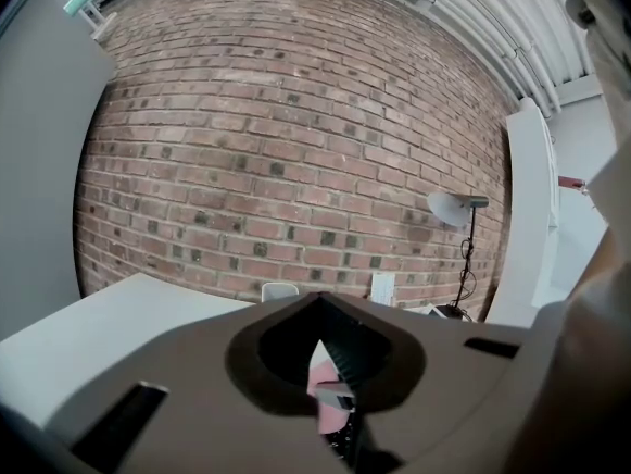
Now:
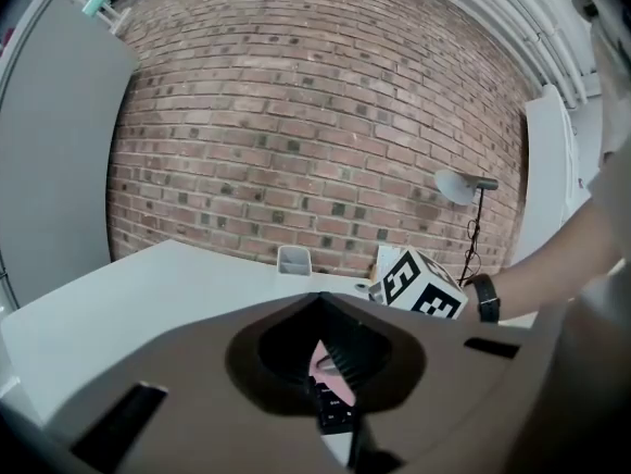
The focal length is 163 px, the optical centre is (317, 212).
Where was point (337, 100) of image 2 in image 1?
[324, 119]
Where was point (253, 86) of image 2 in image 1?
[233, 102]
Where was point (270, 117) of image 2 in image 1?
[252, 137]
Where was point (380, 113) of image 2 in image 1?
[369, 133]
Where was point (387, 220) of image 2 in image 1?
[379, 246]
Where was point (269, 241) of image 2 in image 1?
[251, 277]
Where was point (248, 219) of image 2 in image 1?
[225, 252]
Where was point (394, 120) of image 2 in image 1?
[384, 140]
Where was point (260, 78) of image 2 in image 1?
[241, 93]
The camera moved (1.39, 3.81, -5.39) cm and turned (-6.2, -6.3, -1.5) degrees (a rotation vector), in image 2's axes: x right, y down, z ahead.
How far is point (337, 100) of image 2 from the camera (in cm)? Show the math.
Same point in image 1: (324, 119)
Lens distortion: too large to triangulate
Depth ≈ 49.4 cm
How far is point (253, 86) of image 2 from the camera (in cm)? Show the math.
Same point in image 1: (233, 102)
Lens distortion: too large to triangulate
Depth ≈ 46.2 cm
